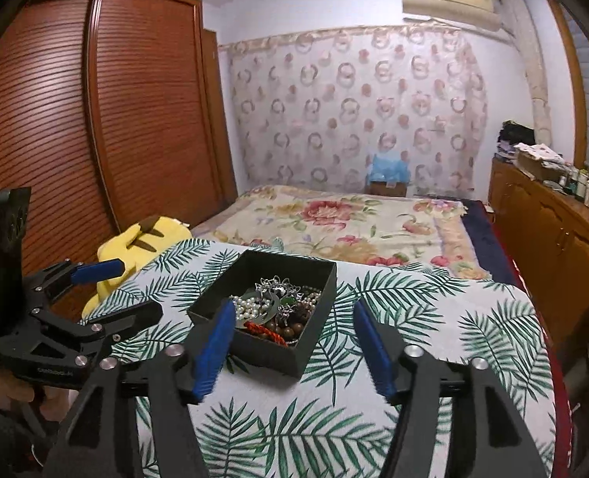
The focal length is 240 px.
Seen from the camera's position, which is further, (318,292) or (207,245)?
(207,245)

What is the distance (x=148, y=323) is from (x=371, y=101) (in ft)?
6.93

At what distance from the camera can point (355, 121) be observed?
1.83 metres

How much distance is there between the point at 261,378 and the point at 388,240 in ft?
2.83

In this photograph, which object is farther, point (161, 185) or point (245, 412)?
point (161, 185)

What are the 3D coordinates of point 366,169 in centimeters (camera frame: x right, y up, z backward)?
(63.4, 61.9, -200.1)

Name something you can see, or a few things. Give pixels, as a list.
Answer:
- wooden wardrobe (81, 137)

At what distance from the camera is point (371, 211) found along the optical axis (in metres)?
1.21

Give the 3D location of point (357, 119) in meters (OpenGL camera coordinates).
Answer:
(0.539, 1.020, -1.815)

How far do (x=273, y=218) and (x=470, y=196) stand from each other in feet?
5.76

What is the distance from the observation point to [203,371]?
2.59 inches

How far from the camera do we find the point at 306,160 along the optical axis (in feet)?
6.99

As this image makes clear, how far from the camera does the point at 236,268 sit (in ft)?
1.01

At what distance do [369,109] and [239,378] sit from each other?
2081 millimetres

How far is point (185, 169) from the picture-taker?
1.13 meters

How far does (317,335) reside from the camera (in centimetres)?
24.0

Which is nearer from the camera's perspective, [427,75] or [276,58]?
[427,75]

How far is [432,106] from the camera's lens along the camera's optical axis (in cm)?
150.2
